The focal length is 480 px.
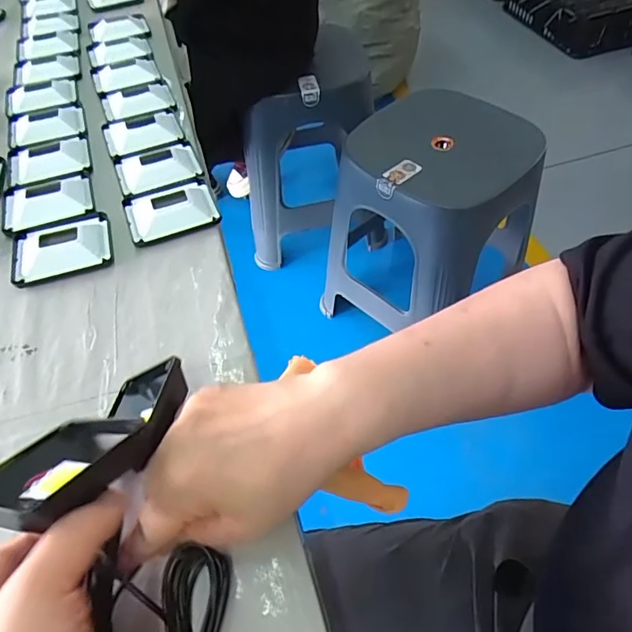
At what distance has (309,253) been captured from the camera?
1.388 metres

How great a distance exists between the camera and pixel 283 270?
1404 mm

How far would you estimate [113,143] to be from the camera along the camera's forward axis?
500mm

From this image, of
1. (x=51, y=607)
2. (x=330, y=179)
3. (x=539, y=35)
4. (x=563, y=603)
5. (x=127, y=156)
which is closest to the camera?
(x=51, y=607)

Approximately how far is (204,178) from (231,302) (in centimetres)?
16.1

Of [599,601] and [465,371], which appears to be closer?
[599,601]

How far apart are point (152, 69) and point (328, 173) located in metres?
0.964

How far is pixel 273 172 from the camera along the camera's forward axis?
122.2 cm

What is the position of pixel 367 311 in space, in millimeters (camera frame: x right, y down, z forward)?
(124, -10, 1158)

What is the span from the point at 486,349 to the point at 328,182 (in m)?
1.318

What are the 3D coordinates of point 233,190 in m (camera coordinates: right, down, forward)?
(-0.236, -0.359, 1.370)

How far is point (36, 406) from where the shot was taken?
325mm

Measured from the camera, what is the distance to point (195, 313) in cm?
37.3

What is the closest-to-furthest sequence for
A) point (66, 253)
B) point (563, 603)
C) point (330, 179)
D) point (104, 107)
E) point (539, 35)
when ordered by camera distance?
point (563, 603)
point (66, 253)
point (104, 107)
point (330, 179)
point (539, 35)

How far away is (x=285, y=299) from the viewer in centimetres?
137.7

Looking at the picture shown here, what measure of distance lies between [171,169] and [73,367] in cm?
21.8

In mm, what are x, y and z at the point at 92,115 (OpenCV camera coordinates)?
(-250, -225, 537)

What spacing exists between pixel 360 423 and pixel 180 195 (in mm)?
295

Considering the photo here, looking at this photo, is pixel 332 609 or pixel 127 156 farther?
pixel 127 156

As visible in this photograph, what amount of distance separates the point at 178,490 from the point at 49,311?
23.2cm

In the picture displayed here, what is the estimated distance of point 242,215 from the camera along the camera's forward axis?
4.945 ft

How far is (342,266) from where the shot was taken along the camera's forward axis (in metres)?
1.148

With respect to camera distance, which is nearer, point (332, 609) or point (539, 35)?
point (332, 609)
